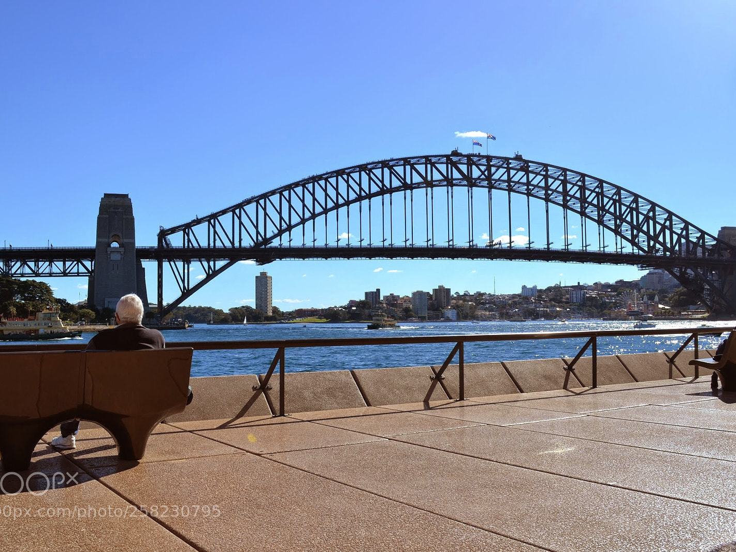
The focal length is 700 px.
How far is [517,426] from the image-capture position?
5.23 metres

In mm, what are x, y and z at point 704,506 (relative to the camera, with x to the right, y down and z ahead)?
(1466, 1005, 3077)

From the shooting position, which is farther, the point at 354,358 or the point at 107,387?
the point at 354,358

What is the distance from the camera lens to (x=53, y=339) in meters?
65.5

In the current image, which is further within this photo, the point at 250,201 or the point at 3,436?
the point at 250,201

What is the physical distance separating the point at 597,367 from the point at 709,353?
3.52m

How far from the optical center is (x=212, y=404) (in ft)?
19.1

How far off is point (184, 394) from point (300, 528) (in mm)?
1579

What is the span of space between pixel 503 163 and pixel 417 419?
2690 inches

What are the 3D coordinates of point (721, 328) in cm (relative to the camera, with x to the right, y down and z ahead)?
(444, 65, 887)

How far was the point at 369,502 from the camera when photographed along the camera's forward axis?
316 centimetres

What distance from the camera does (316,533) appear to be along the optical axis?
107 inches

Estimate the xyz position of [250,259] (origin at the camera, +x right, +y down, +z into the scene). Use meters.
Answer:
(-10.05, -1.44, 60.13)

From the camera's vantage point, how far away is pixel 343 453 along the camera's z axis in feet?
14.0

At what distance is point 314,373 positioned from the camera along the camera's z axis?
21.7 ft

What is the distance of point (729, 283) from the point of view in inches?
3087

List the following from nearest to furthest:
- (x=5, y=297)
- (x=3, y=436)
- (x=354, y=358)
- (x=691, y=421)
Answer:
(x=3, y=436), (x=691, y=421), (x=354, y=358), (x=5, y=297)

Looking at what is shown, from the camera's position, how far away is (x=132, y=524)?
2827mm

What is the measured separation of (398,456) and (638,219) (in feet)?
264

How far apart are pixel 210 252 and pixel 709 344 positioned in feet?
129

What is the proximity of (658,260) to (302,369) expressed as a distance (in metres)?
55.7

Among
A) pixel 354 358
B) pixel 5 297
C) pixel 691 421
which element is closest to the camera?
pixel 691 421
